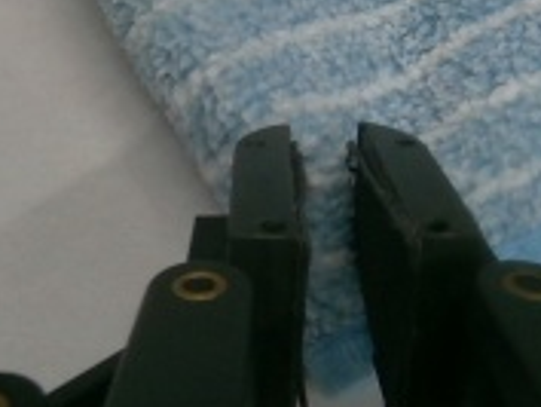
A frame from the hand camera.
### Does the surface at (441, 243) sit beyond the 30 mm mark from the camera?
Yes.

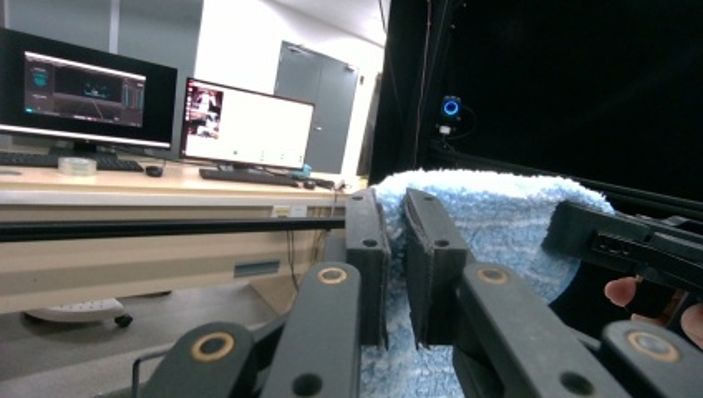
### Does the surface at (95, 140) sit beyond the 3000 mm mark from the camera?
No.

